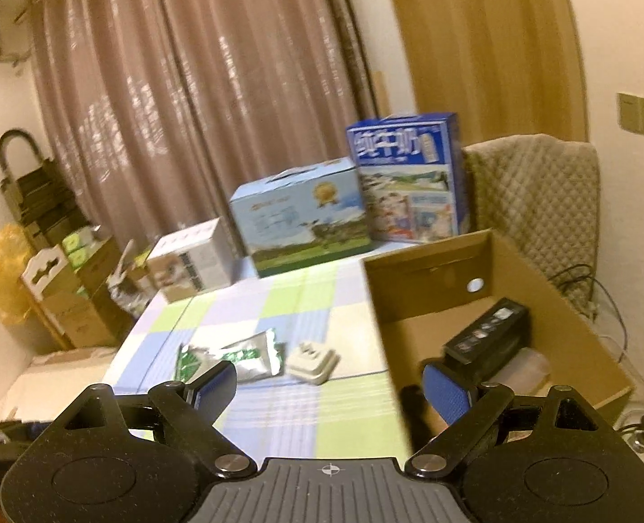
The open cardboard box at <569, 321> — depth (cm)? Answer: about 29.1cm
Find the depth of the white plug adapter at <313, 362>. Measure in cm. Answer: about 47.3cm
From the camera, how far is the black carton at <488, 335> (cm)? Answer: about 35.6cm
For this image, is the camera closer to the spot at pixel <132, 147> or not, when compared with the quilted chair at <533, 191>? Answer: nope
